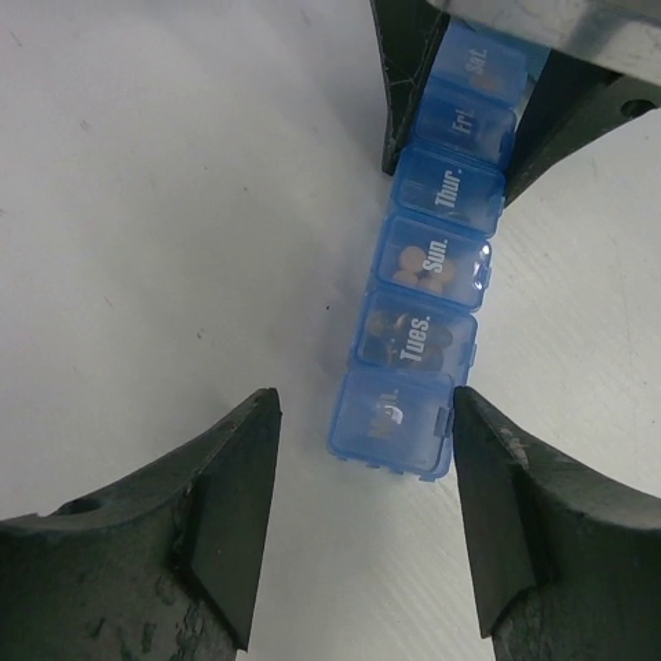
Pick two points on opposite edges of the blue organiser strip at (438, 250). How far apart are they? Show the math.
Actual span ≈ 3.9 cm
Endpoints: (381, 237), (489, 262)
Apparent span = sqrt((489 - 381)^2 + (262 - 237)^2) = 111 px
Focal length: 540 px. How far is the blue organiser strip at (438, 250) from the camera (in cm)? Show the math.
Distance = focal length * actual span / apparent span = 540 * 3.9 / 111 = 19.0 cm
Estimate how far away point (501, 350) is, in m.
0.205
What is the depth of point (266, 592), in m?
0.170
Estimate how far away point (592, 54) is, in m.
0.061
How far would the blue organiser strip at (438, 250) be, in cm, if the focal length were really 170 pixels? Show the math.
Distance = focal length * actual span / apparent span = 170 * 3.9 / 111 = 6.0 cm
